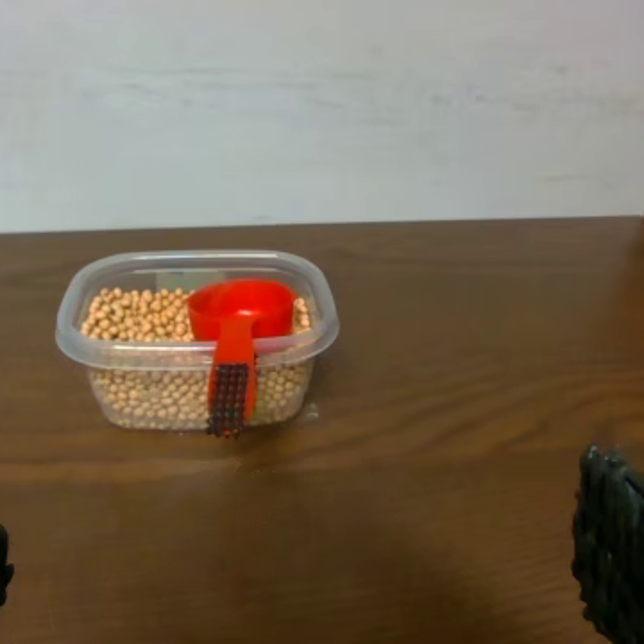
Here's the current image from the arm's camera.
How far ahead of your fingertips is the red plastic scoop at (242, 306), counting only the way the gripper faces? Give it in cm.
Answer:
26.7 centimetres.
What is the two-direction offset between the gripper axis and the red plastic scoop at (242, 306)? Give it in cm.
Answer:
Left: 1.9 centimetres; down: 7.5 centimetres.
